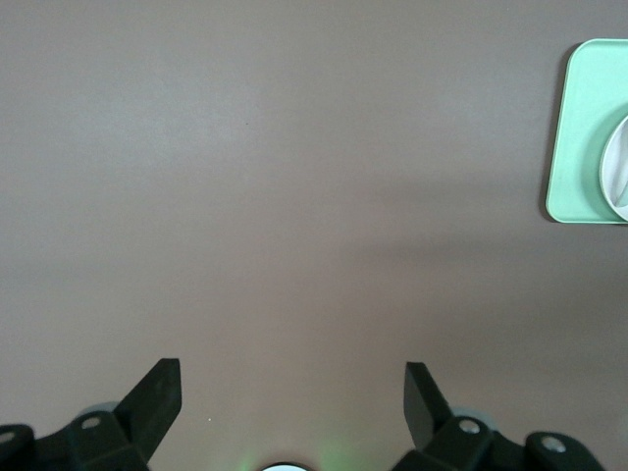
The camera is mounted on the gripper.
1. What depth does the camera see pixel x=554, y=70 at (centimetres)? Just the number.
55.5
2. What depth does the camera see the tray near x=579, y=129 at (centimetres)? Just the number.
57.2
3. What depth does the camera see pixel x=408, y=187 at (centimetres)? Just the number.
58.8
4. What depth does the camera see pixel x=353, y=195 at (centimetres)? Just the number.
58.9
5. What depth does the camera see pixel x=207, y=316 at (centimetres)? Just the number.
62.8
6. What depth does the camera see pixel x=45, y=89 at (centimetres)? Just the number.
54.3
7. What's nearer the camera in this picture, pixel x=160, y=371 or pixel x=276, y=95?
pixel x=160, y=371
